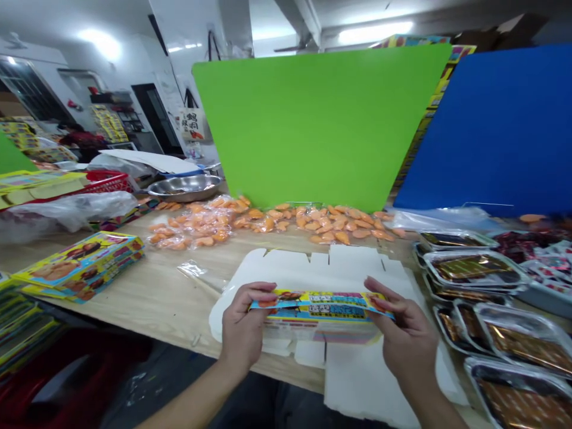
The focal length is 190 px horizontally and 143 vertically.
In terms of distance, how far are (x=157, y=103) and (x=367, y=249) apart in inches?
241.52

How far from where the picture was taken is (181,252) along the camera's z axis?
0.594 m

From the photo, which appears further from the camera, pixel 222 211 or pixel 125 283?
pixel 222 211

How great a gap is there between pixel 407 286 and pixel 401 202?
502mm

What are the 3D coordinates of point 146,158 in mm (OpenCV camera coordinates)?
(-819, -437, 1067)

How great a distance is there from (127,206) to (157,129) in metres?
6.579

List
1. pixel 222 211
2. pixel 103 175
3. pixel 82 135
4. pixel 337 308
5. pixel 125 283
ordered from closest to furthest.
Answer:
pixel 337 308 < pixel 125 283 < pixel 222 211 < pixel 103 175 < pixel 82 135

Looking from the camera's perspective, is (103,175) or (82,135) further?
(82,135)

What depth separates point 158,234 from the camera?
657 millimetres

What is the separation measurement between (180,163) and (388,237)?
1246 millimetres

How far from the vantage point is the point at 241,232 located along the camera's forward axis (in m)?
0.684

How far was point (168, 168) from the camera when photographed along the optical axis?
104.1 cm

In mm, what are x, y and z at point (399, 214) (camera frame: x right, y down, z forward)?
(400, 1, 671)

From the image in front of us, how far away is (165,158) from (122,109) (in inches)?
197.71

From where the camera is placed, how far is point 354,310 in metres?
0.266

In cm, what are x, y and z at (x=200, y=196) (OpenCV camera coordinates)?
(-41.2, -11.7, 88.5)

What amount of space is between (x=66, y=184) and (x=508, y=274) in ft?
4.577

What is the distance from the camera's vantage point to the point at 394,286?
435 millimetres

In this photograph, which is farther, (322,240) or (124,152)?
(124,152)

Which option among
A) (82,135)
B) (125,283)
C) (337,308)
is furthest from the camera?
(82,135)

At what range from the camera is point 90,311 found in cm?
41.5

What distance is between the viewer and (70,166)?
1.622 meters

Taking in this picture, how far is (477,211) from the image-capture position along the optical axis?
752 millimetres
